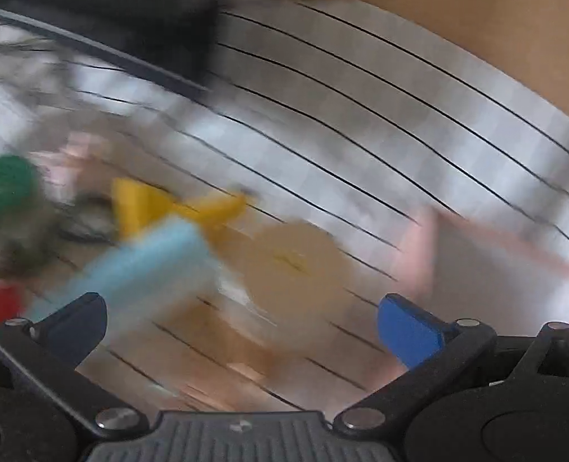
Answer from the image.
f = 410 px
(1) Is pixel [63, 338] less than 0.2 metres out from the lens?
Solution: Yes.
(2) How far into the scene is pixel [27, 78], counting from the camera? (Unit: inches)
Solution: 16.9 inches.
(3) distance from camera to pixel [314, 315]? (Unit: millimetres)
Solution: 228 millimetres.
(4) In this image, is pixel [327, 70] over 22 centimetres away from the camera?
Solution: Yes.
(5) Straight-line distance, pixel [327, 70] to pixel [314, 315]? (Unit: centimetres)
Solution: 28.3 centimetres.
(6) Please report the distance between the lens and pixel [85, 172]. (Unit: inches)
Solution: 13.7 inches.
